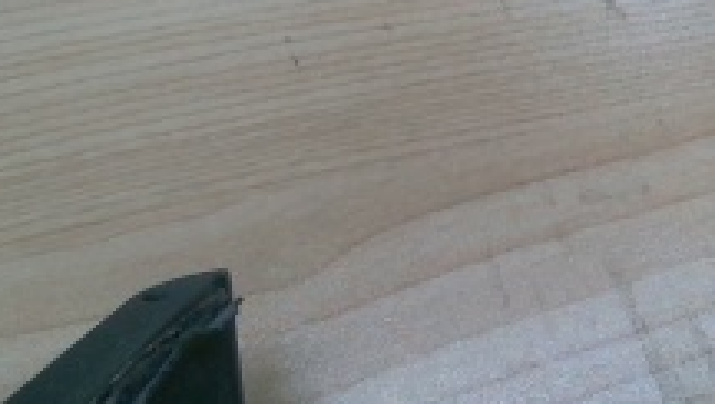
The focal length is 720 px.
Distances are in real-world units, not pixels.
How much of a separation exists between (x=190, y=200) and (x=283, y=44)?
0.037 metres

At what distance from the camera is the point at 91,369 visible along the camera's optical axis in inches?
2.72

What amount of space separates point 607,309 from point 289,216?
54mm

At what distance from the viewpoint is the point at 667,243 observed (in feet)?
0.373

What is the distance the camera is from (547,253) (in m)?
0.115

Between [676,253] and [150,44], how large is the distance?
10.4cm

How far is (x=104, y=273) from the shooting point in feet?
0.396

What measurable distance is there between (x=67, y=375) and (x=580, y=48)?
4.27 inches

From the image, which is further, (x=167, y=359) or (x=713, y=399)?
(x=713, y=399)

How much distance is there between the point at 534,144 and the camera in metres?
0.127

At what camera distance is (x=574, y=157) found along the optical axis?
0.124m

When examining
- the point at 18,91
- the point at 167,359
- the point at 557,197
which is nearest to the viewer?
the point at 167,359

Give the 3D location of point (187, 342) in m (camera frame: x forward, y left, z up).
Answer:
(0.076, 0.017, -0.015)

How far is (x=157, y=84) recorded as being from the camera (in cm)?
14.1

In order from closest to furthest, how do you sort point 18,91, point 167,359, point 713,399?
1. point 167,359
2. point 713,399
3. point 18,91

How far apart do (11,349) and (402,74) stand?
7.9 cm

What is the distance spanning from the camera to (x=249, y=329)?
0.371 feet

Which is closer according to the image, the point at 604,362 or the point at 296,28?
the point at 604,362

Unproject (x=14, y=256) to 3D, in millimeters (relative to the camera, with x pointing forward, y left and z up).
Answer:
(124, 54, -9)

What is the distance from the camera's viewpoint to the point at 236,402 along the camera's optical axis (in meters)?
0.086

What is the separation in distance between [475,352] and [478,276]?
0.043 ft

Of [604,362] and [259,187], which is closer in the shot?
[604,362]

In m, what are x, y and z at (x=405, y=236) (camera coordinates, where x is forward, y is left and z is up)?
(0.119, -0.008, -0.006)
